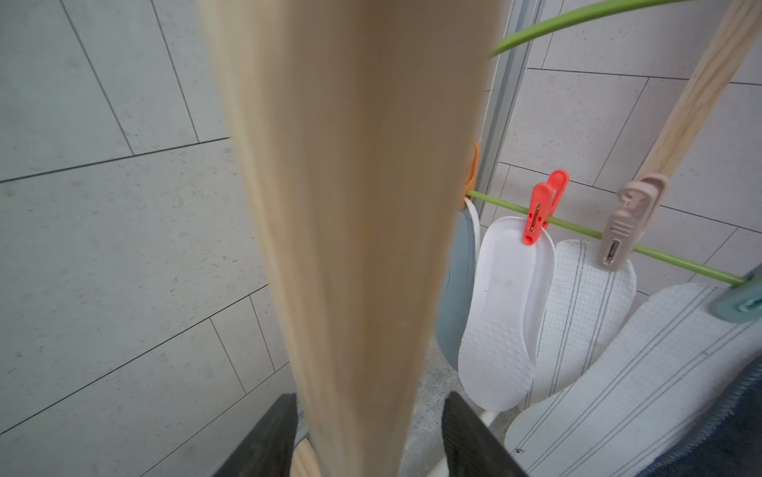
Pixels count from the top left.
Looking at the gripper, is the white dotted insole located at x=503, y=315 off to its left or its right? Right
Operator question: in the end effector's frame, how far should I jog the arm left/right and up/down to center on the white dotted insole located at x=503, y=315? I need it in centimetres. 12.0cm right; 6.9cm down
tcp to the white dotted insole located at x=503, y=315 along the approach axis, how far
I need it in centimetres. 12.6cm
